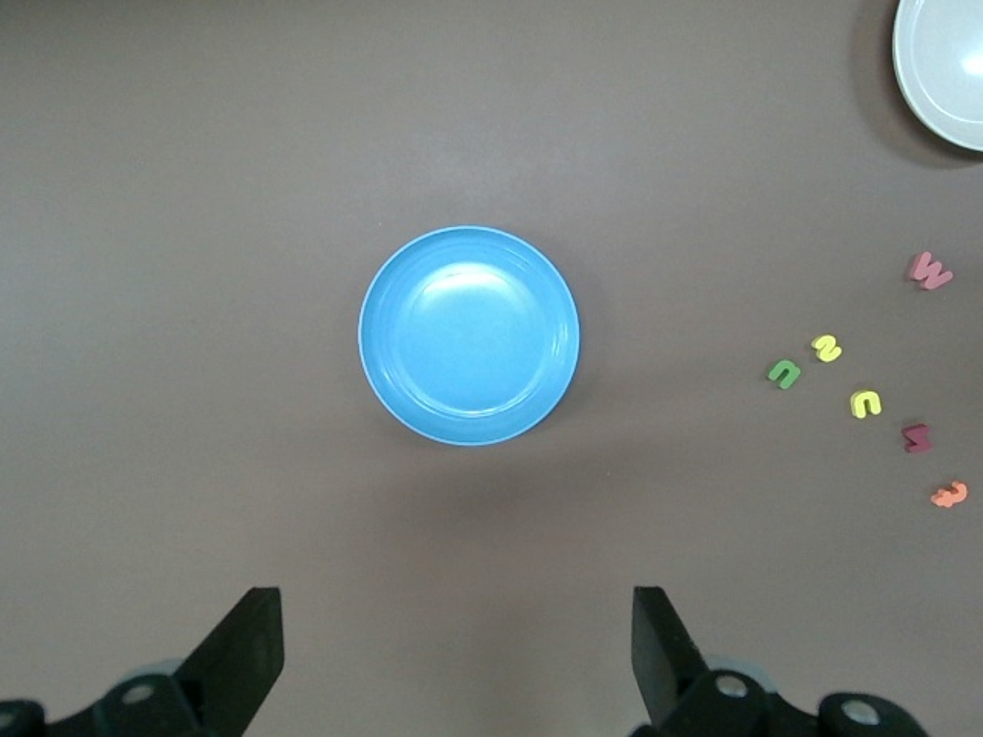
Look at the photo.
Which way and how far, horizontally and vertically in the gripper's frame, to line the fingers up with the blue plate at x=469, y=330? left 1.5 cm, up 6.9 cm
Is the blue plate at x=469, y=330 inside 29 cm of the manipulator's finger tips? no
